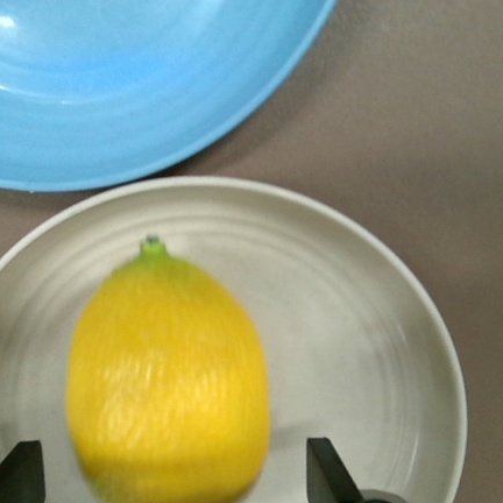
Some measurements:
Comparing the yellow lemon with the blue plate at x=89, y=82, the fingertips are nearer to the yellow lemon.
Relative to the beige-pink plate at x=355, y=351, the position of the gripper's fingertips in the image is lower.
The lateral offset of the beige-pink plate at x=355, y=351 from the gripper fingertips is 6.7 centimeters right.
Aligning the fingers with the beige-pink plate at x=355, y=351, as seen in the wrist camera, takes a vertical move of 3.2 centimeters up.
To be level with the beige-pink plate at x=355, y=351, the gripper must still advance 1.0 centimeters.
